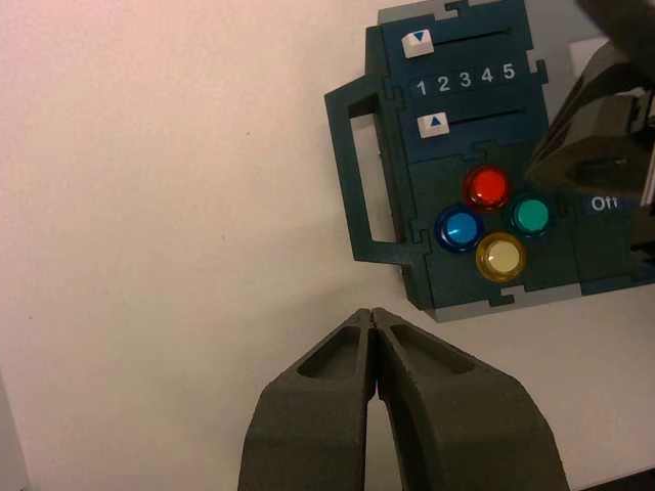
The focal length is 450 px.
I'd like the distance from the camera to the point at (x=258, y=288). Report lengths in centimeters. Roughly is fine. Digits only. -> 39
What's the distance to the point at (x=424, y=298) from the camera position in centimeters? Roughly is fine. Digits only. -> 30
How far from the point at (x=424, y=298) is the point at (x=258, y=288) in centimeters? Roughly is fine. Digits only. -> 16
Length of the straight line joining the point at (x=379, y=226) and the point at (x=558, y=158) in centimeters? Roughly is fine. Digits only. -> 20
